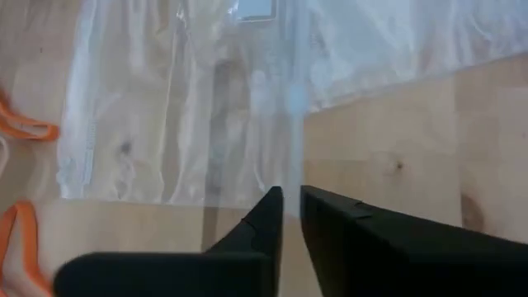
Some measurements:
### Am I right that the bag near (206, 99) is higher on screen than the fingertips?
Yes.

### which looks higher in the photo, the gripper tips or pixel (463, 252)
The gripper tips.

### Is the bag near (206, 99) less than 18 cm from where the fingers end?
Yes.

